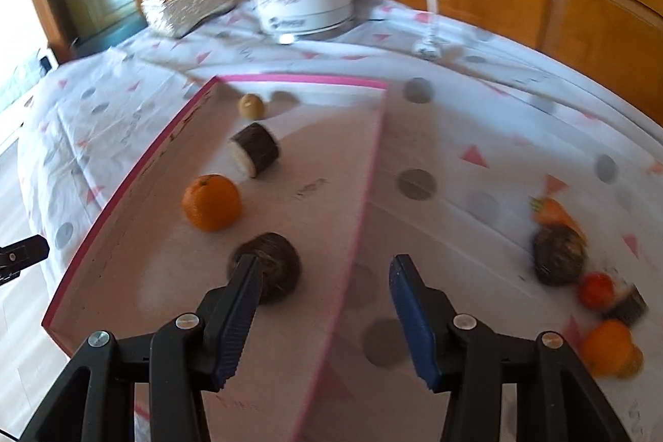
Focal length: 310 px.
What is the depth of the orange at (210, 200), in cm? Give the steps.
Real span: about 3.6 cm
Endpoints: (199, 177), (223, 228)
Span in pixels = sqrt((223 - 199)^2 + (228 - 177)^2) = 56 px
Depth = focal length * real span / span in pixels = 310 * 3.6 / 56 = 19.9 cm
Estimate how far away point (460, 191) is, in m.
0.21
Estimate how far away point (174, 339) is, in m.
0.06
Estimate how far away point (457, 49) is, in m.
0.36
